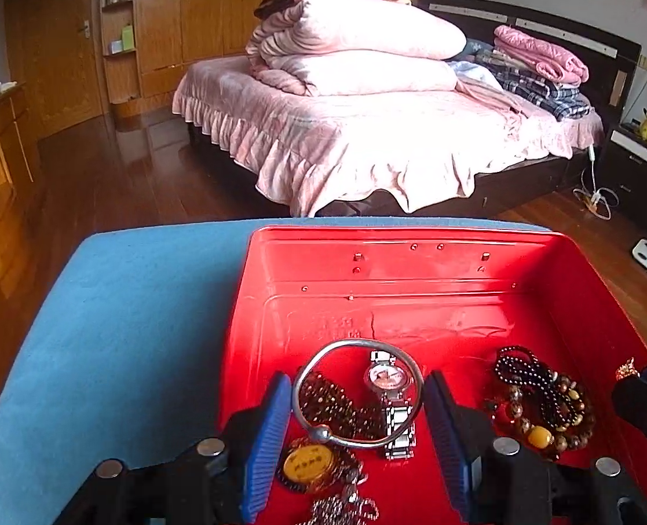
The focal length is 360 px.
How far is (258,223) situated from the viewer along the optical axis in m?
0.36

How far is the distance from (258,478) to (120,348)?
21.8 centimetres

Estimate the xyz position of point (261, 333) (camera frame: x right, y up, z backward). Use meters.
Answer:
(-0.044, -0.049, -0.242)

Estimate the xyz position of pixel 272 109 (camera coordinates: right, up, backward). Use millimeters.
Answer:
(-159, 458, -991)

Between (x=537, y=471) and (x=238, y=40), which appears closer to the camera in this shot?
(x=537, y=471)

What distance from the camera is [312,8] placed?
76.8 cm

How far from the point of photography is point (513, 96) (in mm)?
1281

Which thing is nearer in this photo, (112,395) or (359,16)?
(112,395)

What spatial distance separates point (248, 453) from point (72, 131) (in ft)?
12.19

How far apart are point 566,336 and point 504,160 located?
110.2 centimetres

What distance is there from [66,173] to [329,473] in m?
2.51

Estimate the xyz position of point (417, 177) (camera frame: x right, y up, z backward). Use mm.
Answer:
(252, 233, -925)

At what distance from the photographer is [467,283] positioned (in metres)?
0.28

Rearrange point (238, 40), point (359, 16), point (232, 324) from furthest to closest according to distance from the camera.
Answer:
1. point (238, 40)
2. point (359, 16)
3. point (232, 324)

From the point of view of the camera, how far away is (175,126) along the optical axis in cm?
241.7

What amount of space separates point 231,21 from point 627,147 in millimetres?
3149

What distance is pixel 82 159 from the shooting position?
2.01 m

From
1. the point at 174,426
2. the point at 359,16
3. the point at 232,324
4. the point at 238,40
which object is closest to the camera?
the point at 232,324

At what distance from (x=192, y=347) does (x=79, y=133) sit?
11.131 ft

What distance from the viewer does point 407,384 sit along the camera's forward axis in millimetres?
205

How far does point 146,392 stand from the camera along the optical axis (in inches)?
8.32

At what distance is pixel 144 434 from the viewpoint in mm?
188

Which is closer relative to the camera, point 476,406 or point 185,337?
point 476,406
